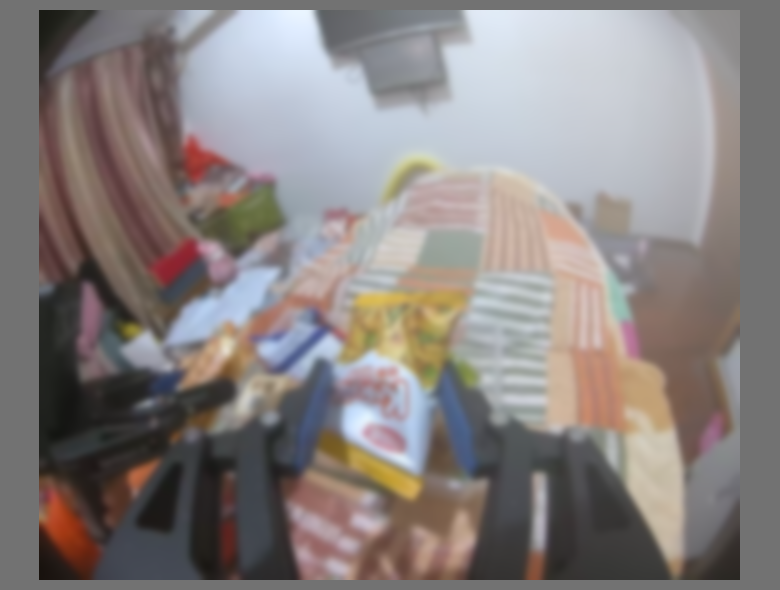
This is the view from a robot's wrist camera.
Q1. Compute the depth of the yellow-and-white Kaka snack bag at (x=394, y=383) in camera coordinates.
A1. 10.3 cm

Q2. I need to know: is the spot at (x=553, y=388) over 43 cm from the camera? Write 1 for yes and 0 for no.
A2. 0

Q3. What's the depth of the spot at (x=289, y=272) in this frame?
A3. 100.3 cm

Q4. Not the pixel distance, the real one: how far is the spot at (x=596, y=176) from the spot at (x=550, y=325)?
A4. 143.0 cm

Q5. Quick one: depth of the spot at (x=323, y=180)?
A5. 158.3 cm

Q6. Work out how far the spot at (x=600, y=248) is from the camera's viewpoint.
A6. 98.7 cm

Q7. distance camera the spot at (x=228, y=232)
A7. 141.8 cm

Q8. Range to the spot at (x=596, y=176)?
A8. 104.9 cm

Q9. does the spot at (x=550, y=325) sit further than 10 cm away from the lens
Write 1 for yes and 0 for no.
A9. 1

